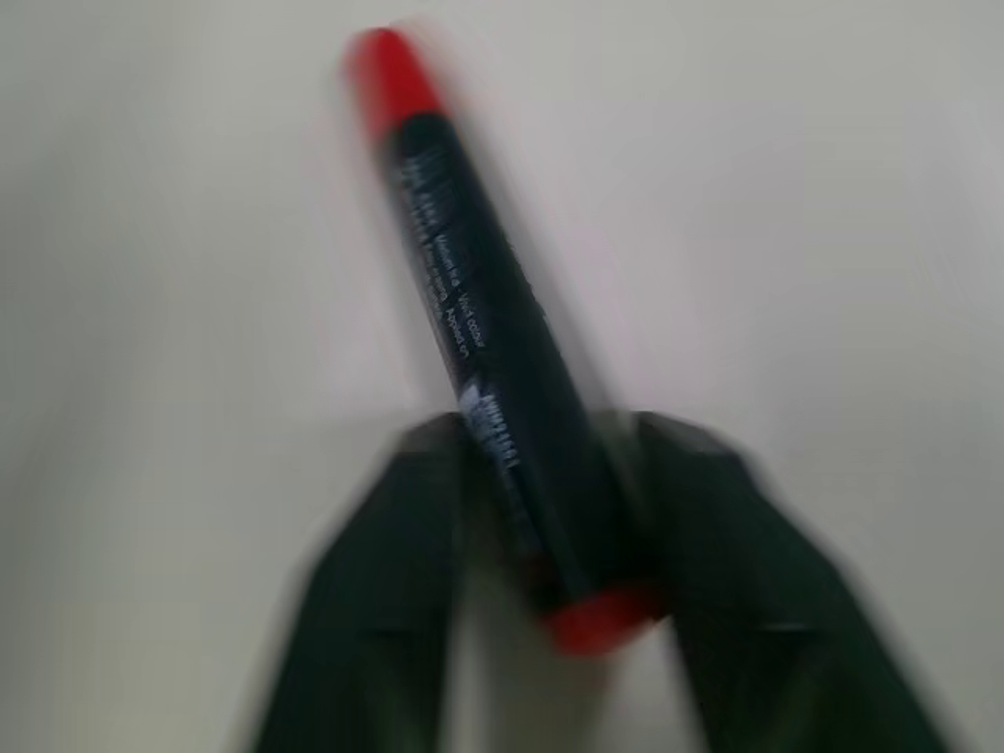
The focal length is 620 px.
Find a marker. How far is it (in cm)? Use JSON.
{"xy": [581, 560], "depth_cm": 8.1}
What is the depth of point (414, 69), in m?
0.119
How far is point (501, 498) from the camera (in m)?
0.088
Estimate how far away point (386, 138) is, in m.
0.113
